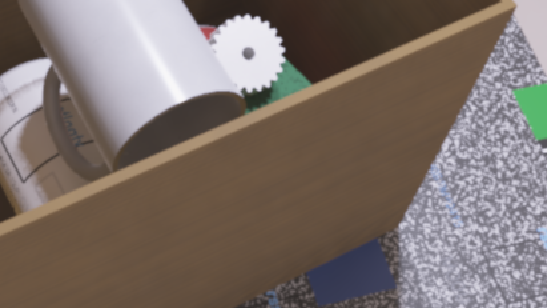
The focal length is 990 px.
As for the mug at pixel (120, 50) and the gear at pixel (253, 50), the farther away is the gear.
The spot at pixel (402, 158) is at a depth of 54.1 cm.
The camera is separated from the spot at pixel (386, 102) by 46.6 cm.
The spot at pixel (43, 124) has a depth from the camera of 55.6 cm.
The spot at pixel (222, 50) appears at a camera distance of 53.2 cm.
The spot at pixel (381, 198) sits 57.7 cm from the camera.
The distance between the camera and the spot at pixel (101, 171) comes out to 50.3 cm.
